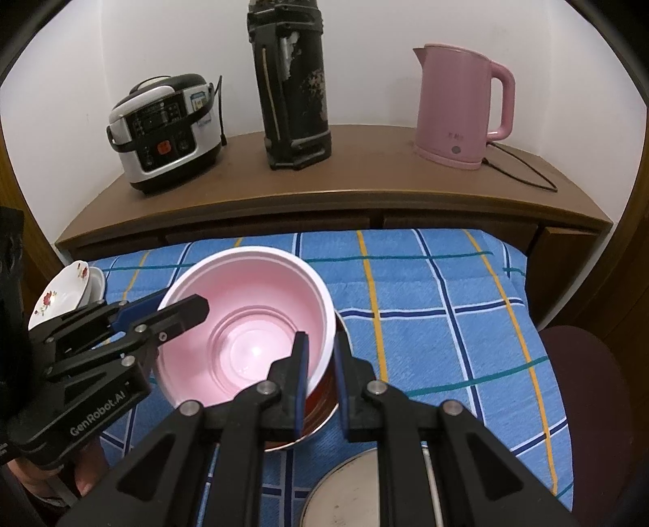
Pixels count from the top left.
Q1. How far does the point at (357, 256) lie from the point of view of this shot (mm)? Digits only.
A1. 282

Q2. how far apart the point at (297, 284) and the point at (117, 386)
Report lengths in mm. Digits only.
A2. 123

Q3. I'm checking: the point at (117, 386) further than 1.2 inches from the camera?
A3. yes

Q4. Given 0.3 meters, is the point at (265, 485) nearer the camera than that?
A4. yes

